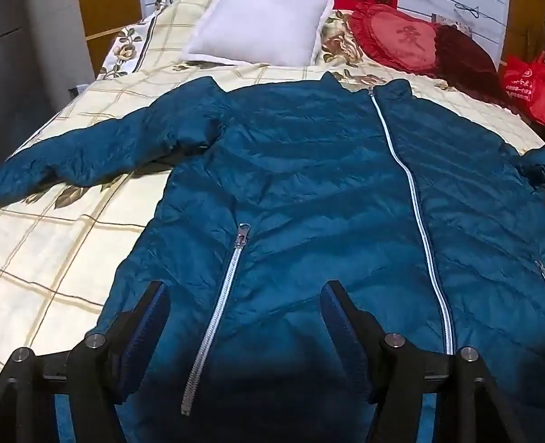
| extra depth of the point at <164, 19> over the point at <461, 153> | 13.7 inches |
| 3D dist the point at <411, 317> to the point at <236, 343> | 5.0 inches |
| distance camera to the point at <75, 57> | 39.1 inches |
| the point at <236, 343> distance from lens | 6.7 inches |
